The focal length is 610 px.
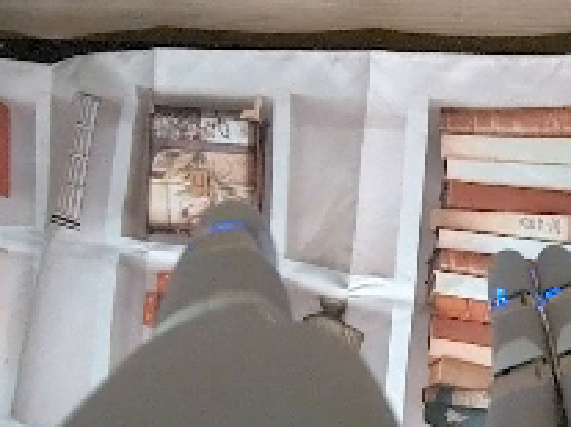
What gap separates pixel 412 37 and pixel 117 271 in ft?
1.25

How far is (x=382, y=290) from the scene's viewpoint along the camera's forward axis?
0.53 meters

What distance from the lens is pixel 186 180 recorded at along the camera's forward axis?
0.66 m

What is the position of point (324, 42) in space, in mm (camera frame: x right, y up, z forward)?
(41, 143, 587)

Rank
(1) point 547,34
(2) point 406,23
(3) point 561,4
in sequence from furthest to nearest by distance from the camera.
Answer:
(2) point 406,23 > (1) point 547,34 > (3) point 561,4

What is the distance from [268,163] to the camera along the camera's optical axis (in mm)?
621

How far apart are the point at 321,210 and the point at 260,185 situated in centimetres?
7.5

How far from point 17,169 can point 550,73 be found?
614 millimetres

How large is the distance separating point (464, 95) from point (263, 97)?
8.02 inches

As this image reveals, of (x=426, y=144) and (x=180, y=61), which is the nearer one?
(x=426, y=144)

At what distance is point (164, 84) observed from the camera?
26.65 inches

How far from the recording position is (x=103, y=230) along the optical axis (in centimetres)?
71.1

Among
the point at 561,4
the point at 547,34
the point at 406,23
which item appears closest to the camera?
the point at 561,4

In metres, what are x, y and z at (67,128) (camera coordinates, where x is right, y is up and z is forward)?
(-0.223, 0.082, 0.769)

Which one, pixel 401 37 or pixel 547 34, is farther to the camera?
pixel 401 37

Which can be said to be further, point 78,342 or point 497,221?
point 78,342

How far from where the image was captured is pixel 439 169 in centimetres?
50.9

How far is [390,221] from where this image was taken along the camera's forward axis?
1.735 feet

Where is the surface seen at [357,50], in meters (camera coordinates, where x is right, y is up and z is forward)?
(0.067, 0.131, 0.554)

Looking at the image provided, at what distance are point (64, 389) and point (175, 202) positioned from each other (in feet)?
0.75

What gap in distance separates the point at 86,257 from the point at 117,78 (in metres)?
0.17

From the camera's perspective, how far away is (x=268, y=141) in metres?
0.62

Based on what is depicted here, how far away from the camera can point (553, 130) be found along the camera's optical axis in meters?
0.44
